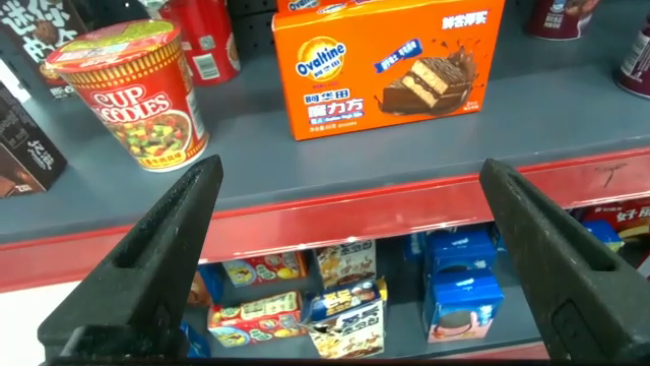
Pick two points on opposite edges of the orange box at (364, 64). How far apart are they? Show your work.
Real size ≈ 17.4 cm
Opposite edges: (282, 78), (494, 43)
Size in pixels = sqrt((494 - 282)^2 + (78 - 43)^2) = 215 px
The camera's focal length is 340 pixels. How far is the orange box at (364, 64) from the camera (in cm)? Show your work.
Distance = focal length * real size / size in pixels = 340 * 17.4 / 215 = 27.5 cm
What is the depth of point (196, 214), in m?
0.104
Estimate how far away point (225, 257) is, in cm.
26.8
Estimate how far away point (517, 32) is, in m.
0.434
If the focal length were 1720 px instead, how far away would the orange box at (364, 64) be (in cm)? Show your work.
Distance = focal length * real size / size in pixels = 1720 * 17.4 / 215 = 139.2 cm
